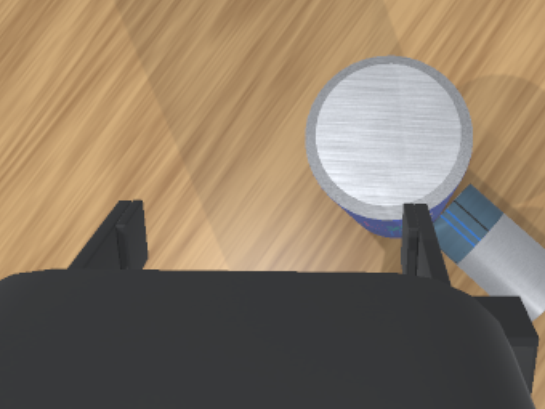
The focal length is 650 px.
Along the camera's viewing axis, the battery located at x=499, y=252 is 11 in out.
The can located at x=388, y=140 has a depth from the camera of 8 in.
From the lens, the surface at x=369, y=143 is about 8 in away.
